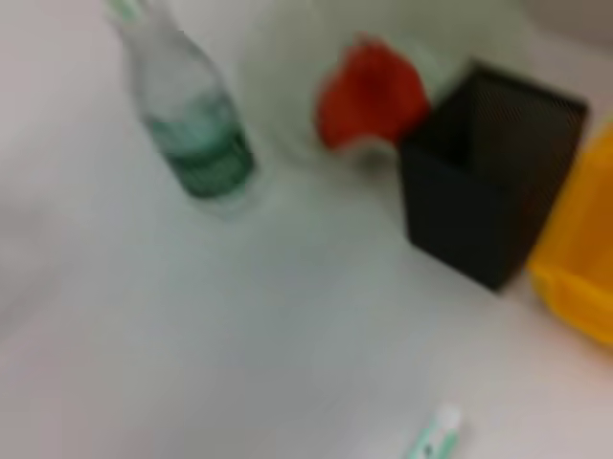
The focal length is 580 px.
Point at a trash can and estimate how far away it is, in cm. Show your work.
Location: (486, 164)
Edge pixels: (435, 256), (524, 79)
Size in pixels = sqrt((524 - 435)^2 + (256 - 79)^2) = 198 px
True size: about 11.8 cm
Depth = focal length * true size / size in pixels = 580 * 11.8 / 198 = 34.6 cm
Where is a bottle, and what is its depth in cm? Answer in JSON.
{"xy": [186, 109], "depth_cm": 36.4}
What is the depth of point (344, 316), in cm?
38.3
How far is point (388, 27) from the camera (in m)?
0.504
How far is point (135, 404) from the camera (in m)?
0.379
